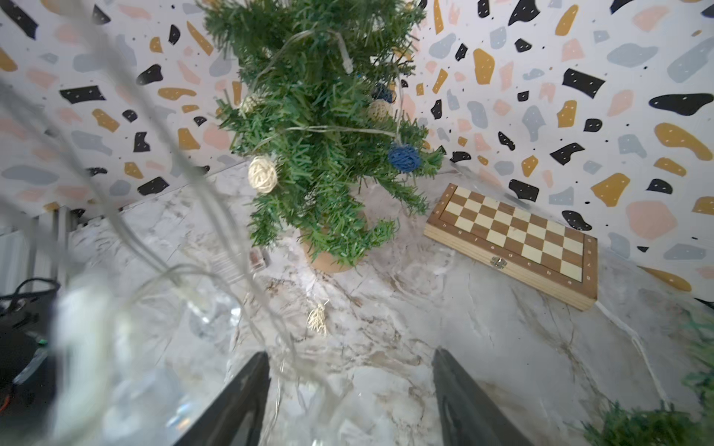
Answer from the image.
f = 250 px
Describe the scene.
A small artificial Christmas tree with white and blue ball ornaments stands on a marble-patterned surface, with a closed checkered wooden box to its right. Behind them is a wall with a colorful terrazzo pattern. Blurry pale strands and a whitish object hang close to the camera on the left, and two dark gripper fingers show at the bottom.
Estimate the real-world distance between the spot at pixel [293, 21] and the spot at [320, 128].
About 7.5 cm.
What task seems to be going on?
Decorating a small Christmas tree
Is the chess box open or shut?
Shut
